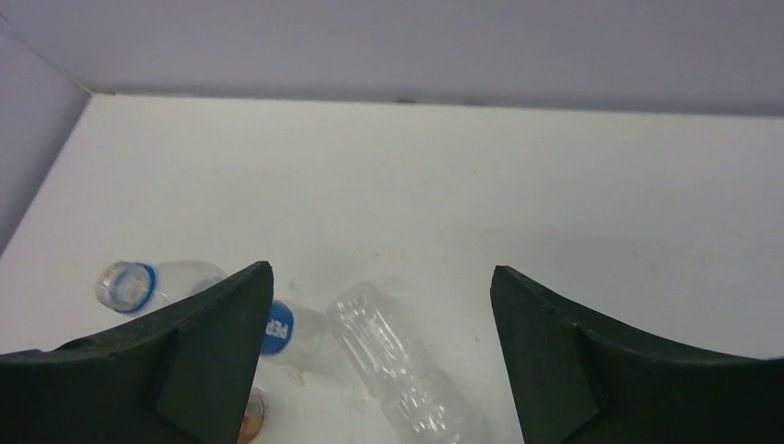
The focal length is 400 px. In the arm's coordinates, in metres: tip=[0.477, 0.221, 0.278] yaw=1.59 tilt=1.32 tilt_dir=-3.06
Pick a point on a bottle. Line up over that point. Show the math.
Bottle: at (431, 415)
Where the gripper would land: (451, 356)
Gap right in the picture ≈ -0.022 m
Gap up in the picture ≈ -0.053 m
Picture right, in the arm's axes = (cos(yaw), sin(yaw)) = (cos(1.59), sin(1.59)) = (-0.019, 1.000)
Picture up, in the arm's axes = (-sin(yaw), cos(yaw)) = (-1.000, -0.019)
Move = gap right × picture right + gap up × picture up = -0.022 × (-0.019, 1.000) + (-0.053) × (-1.000, -0.019) = (0.053, -0.021) m
New position = tip + move = (0.477, 0.221) + (0.053, -0.021) = (0.530, 0.200) m
Length of the move = √(0.053² + (-0.021)²) = 0.057 m
Lined up to begin with (within 0.02 m)? 0.057 ≥ 0.02, so no
